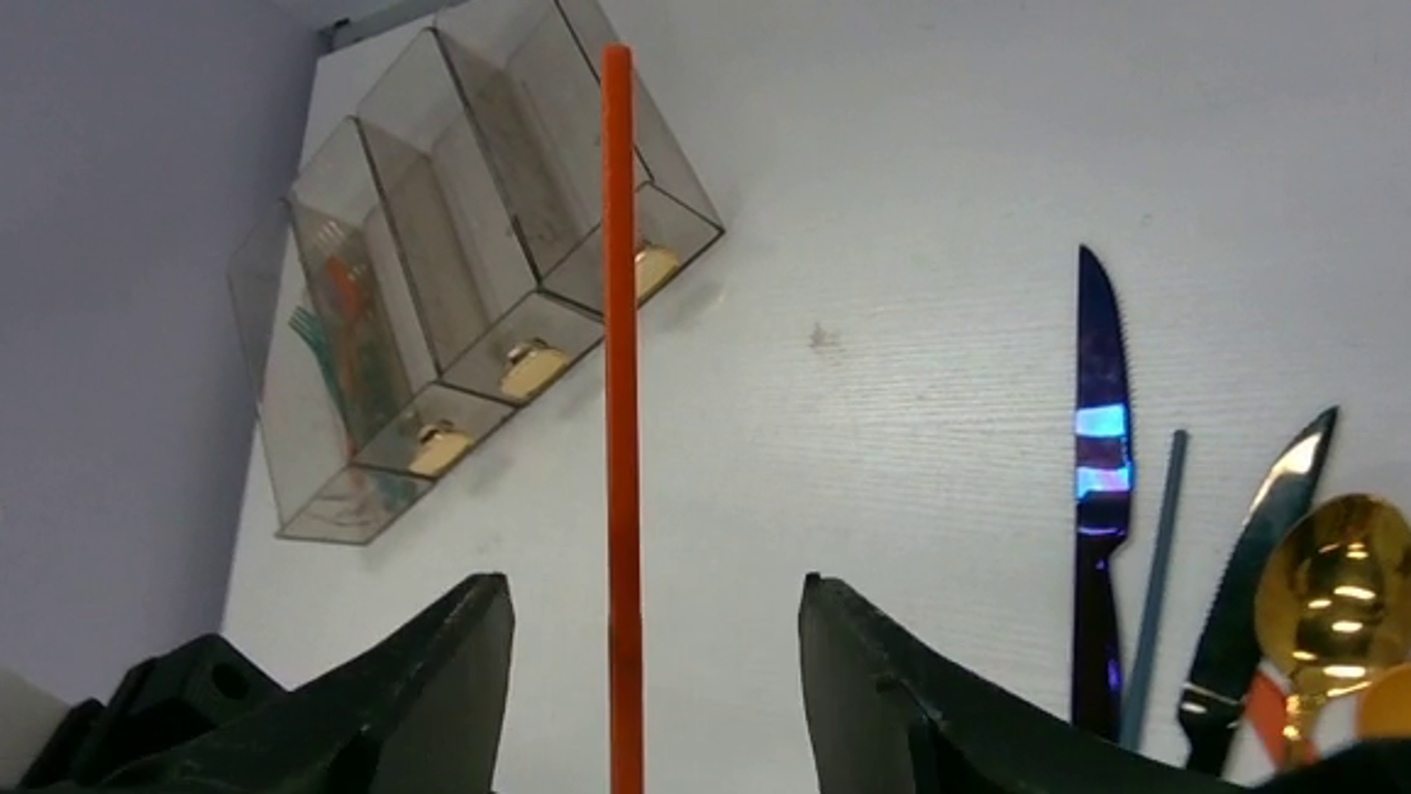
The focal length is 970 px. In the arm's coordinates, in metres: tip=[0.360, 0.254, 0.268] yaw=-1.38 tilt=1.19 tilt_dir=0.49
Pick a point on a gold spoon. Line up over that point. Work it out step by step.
Gold spoon: pixel (1338, 599)
Where the gripper would land: (1089, 649)
Gap right in the picture ≈ 0.079 m
Gap up in the picture ≈ 0.012 m
Picture right, in the arm's axes = (cos(yaw), sin(yaw)) = (cos(-1.38), sin(-1.38)) = (0.190, -0.982)
Picture up, in the arm's axes = (-sin(yaw), cos(yaw)) = (0.982, 0.190)
Move = gap right × picture right + gap up × picture up = 0.079 × (0.190, -0.982) + 0.012 × (0.982, 0.190) = (0.027, -0.075) m
Goal = tip + move = (0.360, 0.254) + (0.027, -0.075) = (0.387, 0.179) m
Length of the move = √(0.027² + (-0.075)²) = 0.080 m
Lined up before moving (within 0.02 m)? 0.080 ≥ 0.02, so no
